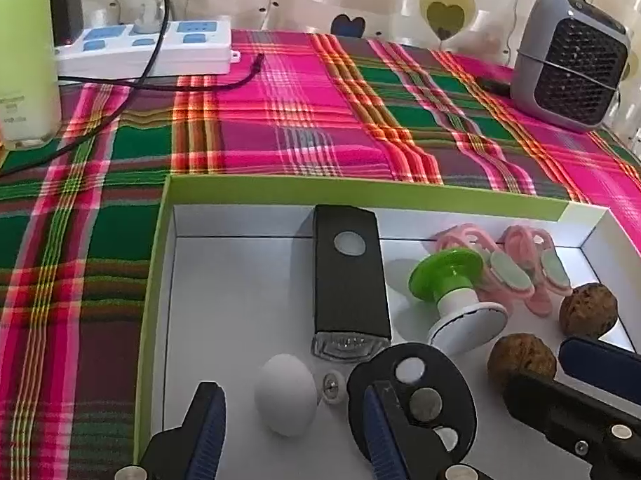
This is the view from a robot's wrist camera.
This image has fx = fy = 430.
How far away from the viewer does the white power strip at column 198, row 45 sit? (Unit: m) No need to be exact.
Roughly 0.29 m
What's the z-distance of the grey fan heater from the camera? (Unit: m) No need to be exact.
Roughly 0.29 m
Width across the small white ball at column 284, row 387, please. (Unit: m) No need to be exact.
Roughly 0.02 m
